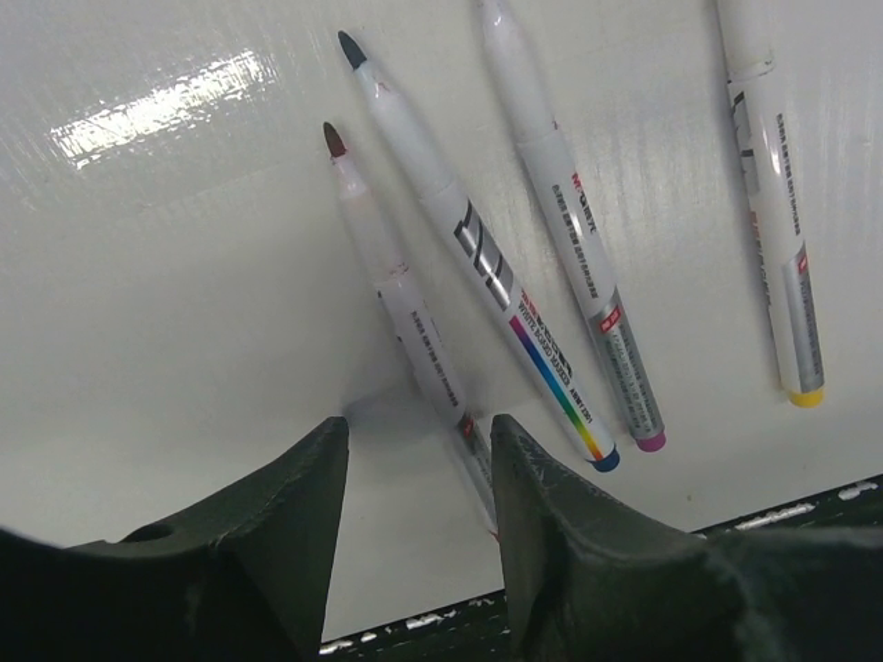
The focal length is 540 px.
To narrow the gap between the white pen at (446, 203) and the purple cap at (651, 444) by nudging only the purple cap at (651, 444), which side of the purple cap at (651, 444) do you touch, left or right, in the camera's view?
right

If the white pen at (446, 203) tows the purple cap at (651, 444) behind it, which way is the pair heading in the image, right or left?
left

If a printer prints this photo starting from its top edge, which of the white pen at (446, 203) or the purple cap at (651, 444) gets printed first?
the white pen

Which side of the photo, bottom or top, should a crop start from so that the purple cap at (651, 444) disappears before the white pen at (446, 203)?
bottom

